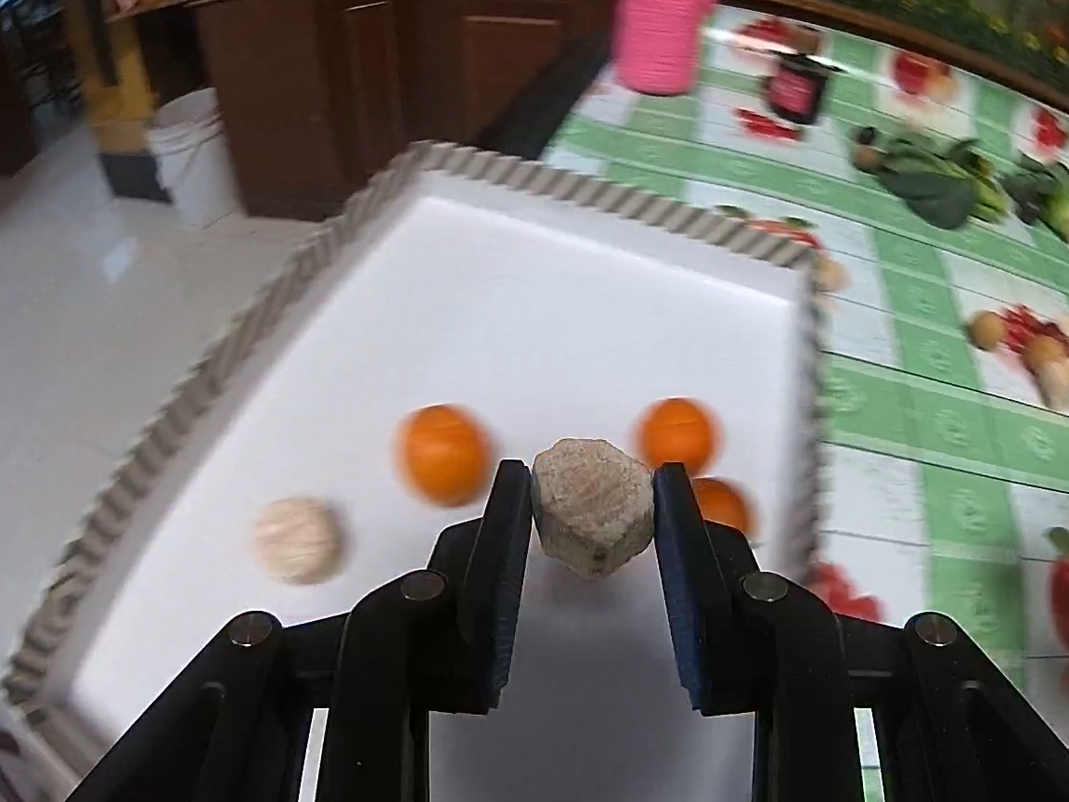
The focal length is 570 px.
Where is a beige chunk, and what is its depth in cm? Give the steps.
Position in the image: (593, 494)
Opposite edges: (590, 440), (596, 576)
Size in pixels = sqrt((596 - 590)**2 + (576 - 440)**2) = 136 px
Physical size ~ 2.9 cm
Depth = focal length * physical size / size in pixels = 570 * 2.9 / 136 = 12.2 cm
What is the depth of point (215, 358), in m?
0.18
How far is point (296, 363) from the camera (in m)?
0.23
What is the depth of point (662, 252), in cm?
30.0
